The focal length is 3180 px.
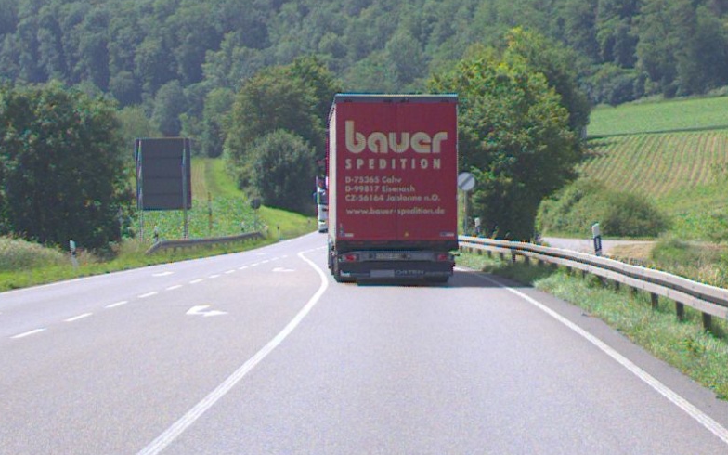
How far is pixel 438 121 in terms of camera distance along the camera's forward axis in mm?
65188

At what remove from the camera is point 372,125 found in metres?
65.0

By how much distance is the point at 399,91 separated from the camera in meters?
65.2

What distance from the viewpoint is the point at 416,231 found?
65.0 m

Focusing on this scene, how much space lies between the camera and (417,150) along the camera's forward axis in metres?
65.2

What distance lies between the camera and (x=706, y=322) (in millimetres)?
38679

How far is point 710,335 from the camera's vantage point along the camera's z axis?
3520cm
